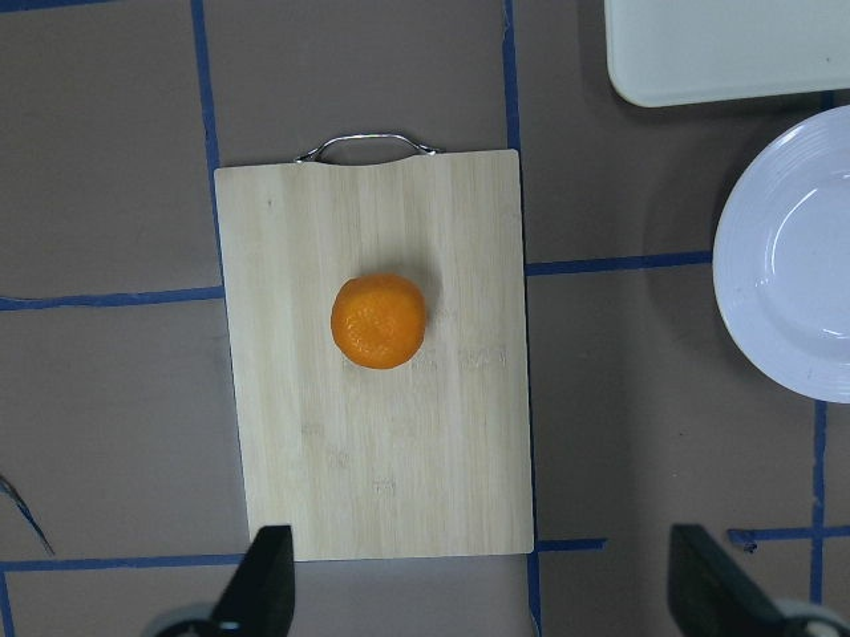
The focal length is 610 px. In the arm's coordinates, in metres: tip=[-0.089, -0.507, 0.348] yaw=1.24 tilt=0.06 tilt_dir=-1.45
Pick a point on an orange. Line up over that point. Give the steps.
Orange: pixel (377, 319)
Spot straight below the gripper: (465, 337)
Gap right in the picture: about -0.062 m
Gap up in the picture: about 0.023 m
Picture right, in the arm's axes = (cos(yaw), sin(yaw)) = (cos(1.24), sin(1.24)) = (0.325, 0.946)
Picture up, in the arm's axes = (-sin(yaw), cos(yaw)) = (-0.946, 0.325)
Move = gap right * picture right + gap up * picture up = -0.062 * (0.325, 0.946) + 0.023 * (-0.946, 0.325) = (-0.042, -0.051) m
Target = tip + move = (-0.089, -0.507) + (-0.042, -0.051) = (-0.131, -0.558) m
Length of the move = sqrt((-0.042)^2 + (-0.051)^2) = 0.066 m
Lined up before moving (within 0.02 m)? 0.066 >= 0.02, so no
